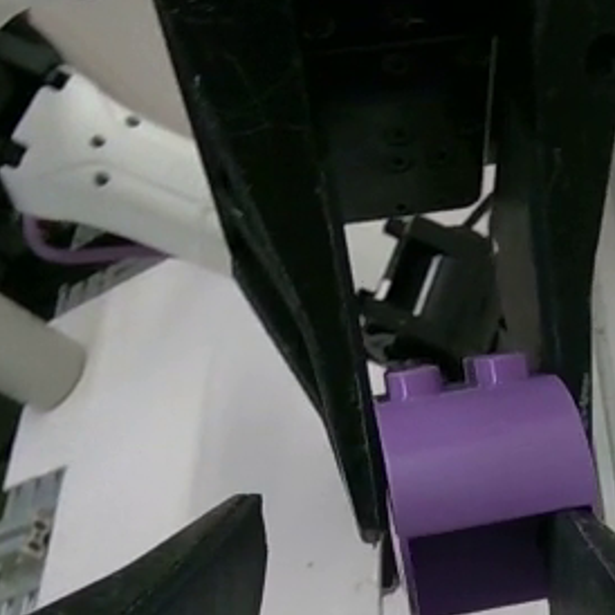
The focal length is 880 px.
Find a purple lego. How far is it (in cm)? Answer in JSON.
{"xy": [490, 454], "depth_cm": 13.7}
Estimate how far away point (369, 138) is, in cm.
18.6
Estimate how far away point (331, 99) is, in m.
0.177
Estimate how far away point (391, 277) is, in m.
0.454
